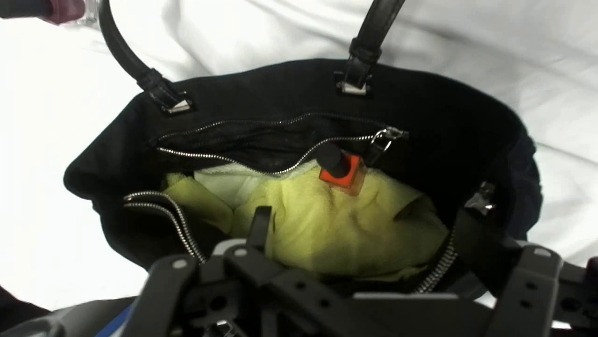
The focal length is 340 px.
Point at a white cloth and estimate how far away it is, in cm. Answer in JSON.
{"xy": [514, 46], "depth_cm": 24.1}
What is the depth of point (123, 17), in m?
0.314
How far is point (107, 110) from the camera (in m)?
0.366
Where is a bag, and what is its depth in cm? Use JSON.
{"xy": [252, 118], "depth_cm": 26.3}
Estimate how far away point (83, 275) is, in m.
0.507
